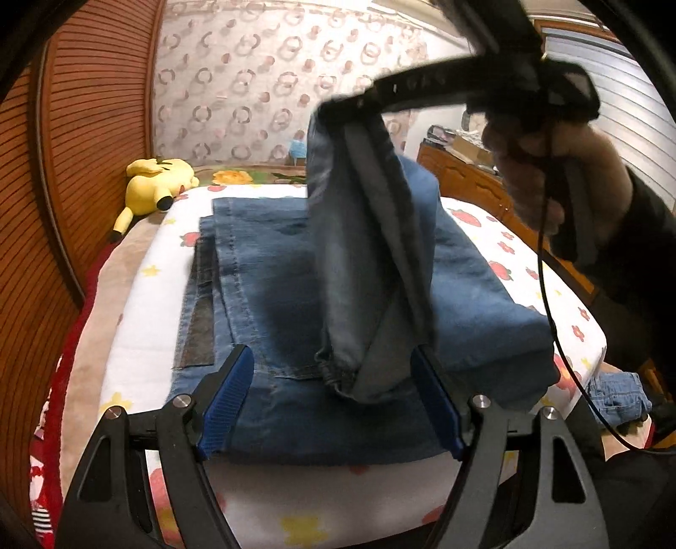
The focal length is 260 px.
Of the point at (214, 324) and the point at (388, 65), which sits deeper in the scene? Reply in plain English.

The point at (388, 65) is deeper.

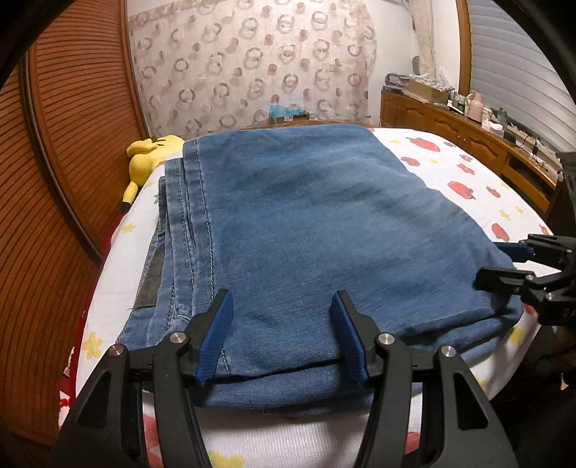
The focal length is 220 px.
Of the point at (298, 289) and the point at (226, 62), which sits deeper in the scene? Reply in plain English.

The point at (226, 62) is deeper.

